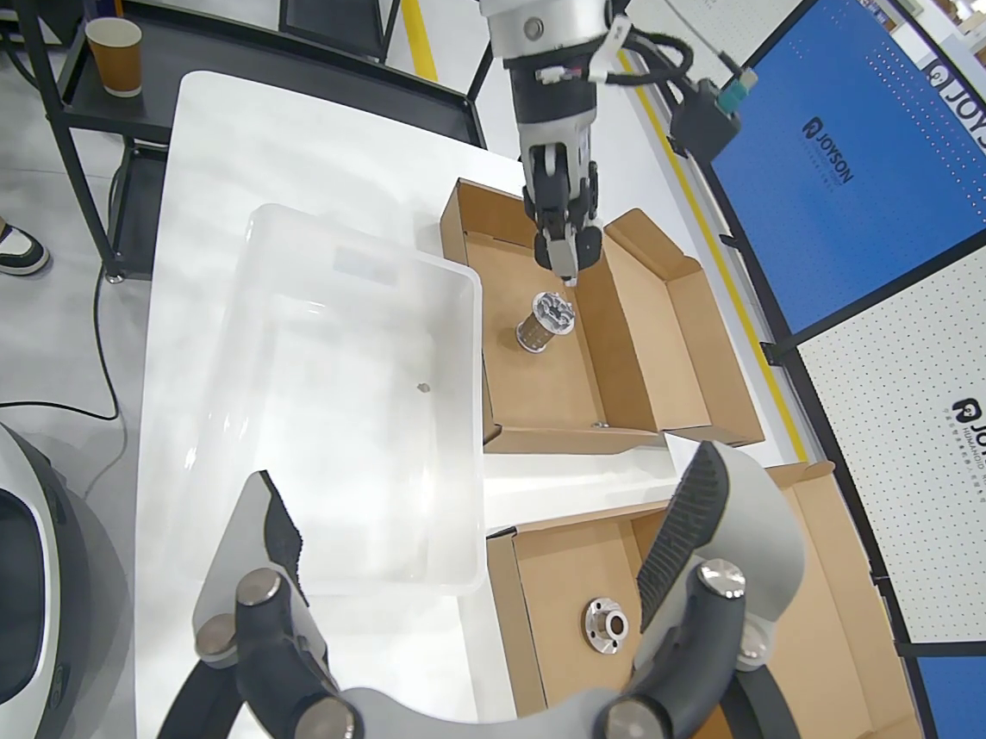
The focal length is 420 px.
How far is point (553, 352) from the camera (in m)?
0.531
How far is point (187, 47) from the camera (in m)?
0.726
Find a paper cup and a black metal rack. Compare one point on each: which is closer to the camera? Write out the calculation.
Paper cup: at (114, 40), depth: about 56.7 cm
Black metal rack: at (183, 42), depth: about 72.5 cm
Compare the depths: 56.7 < 72.5
Closer to the camera: paper cup
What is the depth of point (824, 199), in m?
1.958
